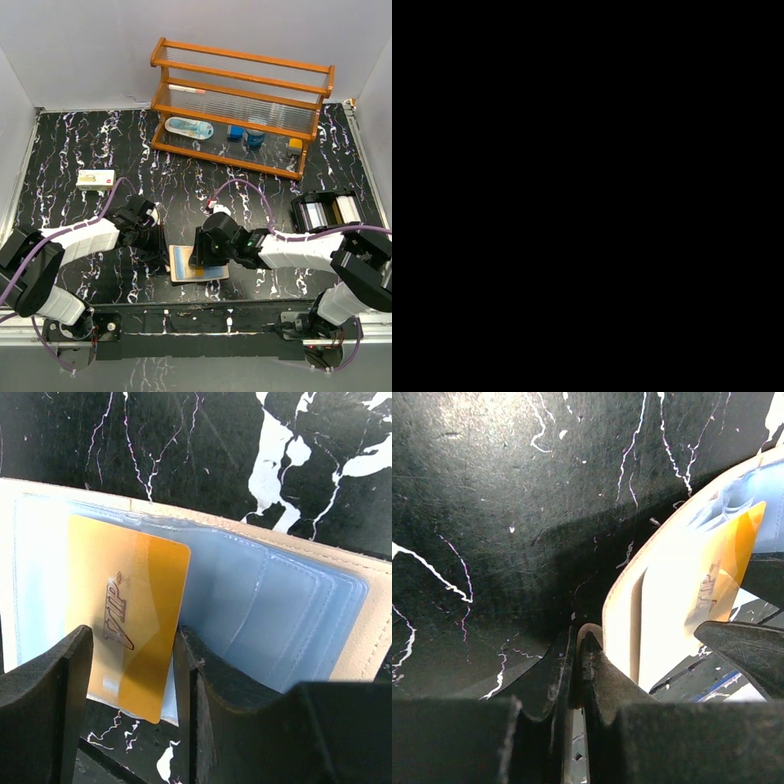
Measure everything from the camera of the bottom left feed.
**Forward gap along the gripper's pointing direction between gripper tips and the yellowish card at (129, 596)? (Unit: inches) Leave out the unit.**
0.3

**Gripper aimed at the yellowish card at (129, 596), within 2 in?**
Yes

